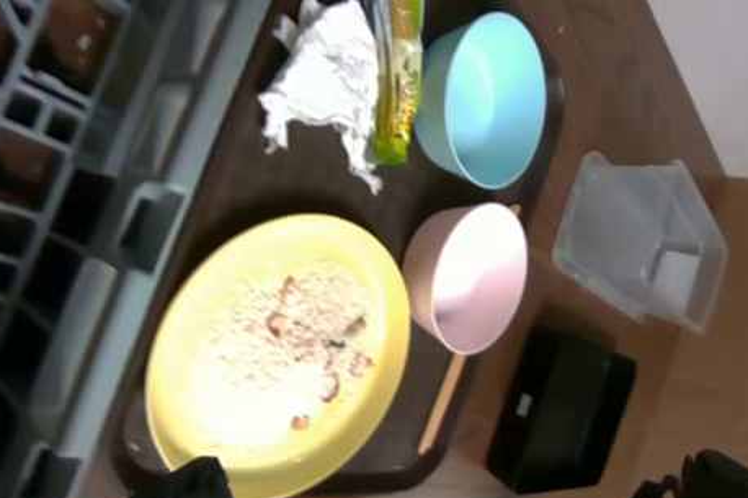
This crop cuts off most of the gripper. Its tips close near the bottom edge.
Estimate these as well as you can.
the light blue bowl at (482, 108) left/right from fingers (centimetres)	3 right
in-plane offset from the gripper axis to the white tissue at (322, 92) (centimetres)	7 left, 4 up
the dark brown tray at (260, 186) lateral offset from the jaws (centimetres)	11 left
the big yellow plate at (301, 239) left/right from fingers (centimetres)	9 left
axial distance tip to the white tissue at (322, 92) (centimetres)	24
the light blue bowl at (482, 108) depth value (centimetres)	43
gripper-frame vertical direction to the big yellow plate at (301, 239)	down
